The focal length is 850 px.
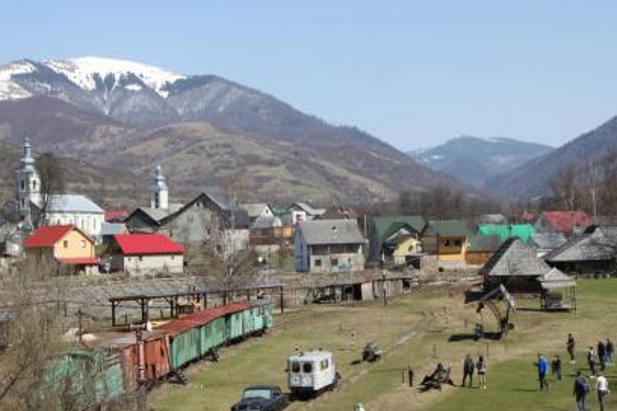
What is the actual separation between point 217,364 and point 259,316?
33.7 feet

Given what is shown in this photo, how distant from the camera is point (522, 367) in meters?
40.6

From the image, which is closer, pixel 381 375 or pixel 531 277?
pixel 381 375

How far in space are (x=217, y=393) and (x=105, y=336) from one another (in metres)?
15.1

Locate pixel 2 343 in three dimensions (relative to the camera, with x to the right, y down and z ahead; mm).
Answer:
(-9063, 4097, 24609)

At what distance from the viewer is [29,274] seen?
29632mm

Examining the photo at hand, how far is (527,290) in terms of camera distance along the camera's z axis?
2662 inches

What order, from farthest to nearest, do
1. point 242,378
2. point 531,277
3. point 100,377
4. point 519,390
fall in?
point 531,277 > point 242,378 > point 519,390 > point 100,377

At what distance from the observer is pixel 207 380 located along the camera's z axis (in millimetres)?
41967

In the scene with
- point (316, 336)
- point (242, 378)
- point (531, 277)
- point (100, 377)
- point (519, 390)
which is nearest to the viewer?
point (100, 377)

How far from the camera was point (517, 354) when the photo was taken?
146ft

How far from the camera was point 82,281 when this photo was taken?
255 ft

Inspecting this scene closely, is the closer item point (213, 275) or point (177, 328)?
point (177, 328)

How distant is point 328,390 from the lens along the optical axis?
37.9m

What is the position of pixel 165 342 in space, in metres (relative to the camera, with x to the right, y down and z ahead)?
(-6.75, 6.47, 39.57)

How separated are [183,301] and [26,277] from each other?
160 ft

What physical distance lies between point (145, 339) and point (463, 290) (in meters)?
45.7

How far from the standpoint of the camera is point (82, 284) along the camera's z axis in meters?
76.4

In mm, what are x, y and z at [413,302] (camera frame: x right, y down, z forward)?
(9011, 8395, 72873)

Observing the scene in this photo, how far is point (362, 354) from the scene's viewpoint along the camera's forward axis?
4639 cm

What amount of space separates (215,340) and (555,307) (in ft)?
85.5

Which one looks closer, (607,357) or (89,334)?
(607,357)

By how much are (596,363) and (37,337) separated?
27.3 m
